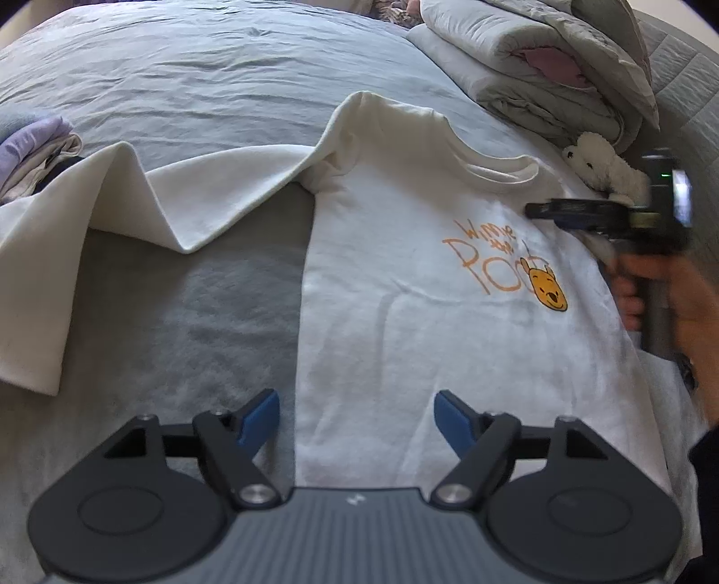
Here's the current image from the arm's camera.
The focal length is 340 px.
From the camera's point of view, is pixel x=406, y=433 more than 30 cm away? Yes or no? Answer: No.
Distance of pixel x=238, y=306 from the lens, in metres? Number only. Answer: 0.171
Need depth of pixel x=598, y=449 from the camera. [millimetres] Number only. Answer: 69
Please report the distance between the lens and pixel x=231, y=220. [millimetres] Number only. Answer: 198
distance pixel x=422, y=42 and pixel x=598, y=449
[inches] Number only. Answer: 41.2
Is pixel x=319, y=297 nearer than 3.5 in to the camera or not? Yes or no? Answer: No.
